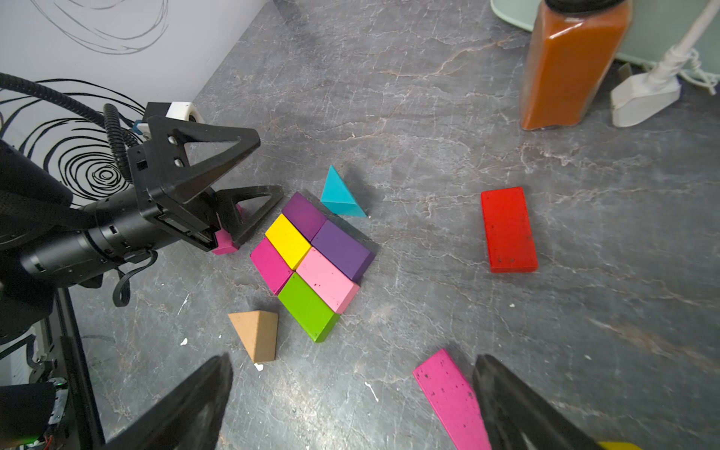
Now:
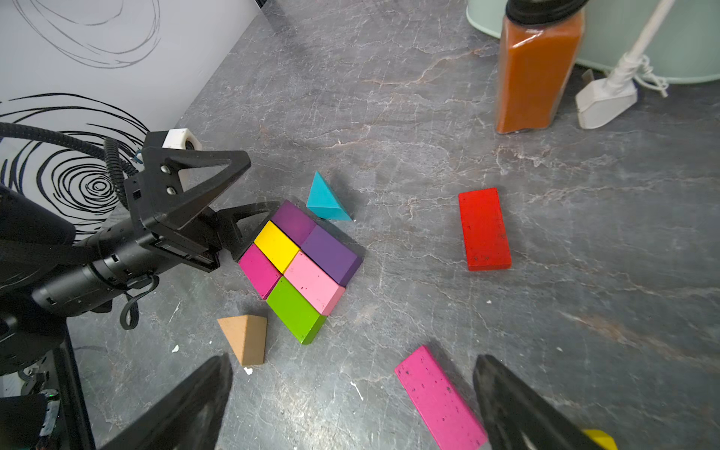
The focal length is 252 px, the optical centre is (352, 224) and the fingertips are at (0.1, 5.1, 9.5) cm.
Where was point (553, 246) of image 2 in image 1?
[581, 249]
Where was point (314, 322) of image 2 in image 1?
[328, 320]
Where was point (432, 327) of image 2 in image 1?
[451, 330]
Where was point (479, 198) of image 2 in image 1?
[503, 197]
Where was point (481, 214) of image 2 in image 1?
[506, 214]
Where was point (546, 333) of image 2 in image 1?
[573, 340]
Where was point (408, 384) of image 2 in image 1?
[427, 388]
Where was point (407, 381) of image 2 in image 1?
[426, 385]
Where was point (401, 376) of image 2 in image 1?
[420, 379]
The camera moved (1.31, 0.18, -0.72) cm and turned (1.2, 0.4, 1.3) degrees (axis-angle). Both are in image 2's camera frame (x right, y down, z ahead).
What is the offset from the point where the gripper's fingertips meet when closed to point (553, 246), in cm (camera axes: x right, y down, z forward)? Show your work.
Same point in image 1: (581, 249)
Lens distortion: small
Without the rotation = (581, 249) rotated by (-1.2, -0.4, -1.3) degrees = (579, 249)
Parallax in x = 579 - 553 = 26 px
Pixels from centre = 579 - 352 = 227 px
Depth = (focal length * move right - pixels from centre * move ahead) / parallax = (252 * 1.31 - 227 * (-0.72)) / 26 = (330.12 - (-163.44)) / 26 = 493.56 / 26 = 19.0 cm
Right of the camera = (x - centre x) * depth / focal length = (553 - 352) * 19.0 / 252 = 15.2 cm
Down from the camera = (y - centre y) * depth / focal length = (246 - 224) * 19.0 / 252 = 1.7 cm
Offset = (right, down, depth) - fingertips = (15.2, 1.7, 19.0) - (0.1, 5.1, 9.5) = (15.1, -3.4, 9.5) cm
Between the fingers? no
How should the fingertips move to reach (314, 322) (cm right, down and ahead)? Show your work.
Same point in image 1: (328, 320)
Lens distortion: small
Without the rotation = (328, 320) rotated by (-1.2, -0.4, -1.3) degrees = (328, 327)
Parallax in x = 328 - 314 = 14 px
Pixels from centre = 328 - 352 = -24 px
Depth = (focal length * move right - pixels from centre * move ahead) / parallax = (252 * 1.31 - (-24) * (-0.72)) / 14 = (330.12 - 17.28) / 14 = 312.84 / 14 = 22.3 cm
Right of the camera ~ -3.3 cm
Down from the camera ~ 8.2 cm
Offset = (right, down, depth) - fingertips = (-3.3, 8.2, 22.3) - (0.1, 5.1, 9.5) = (-3.4, 3.1, 12.8) cm
Between the fingers? no
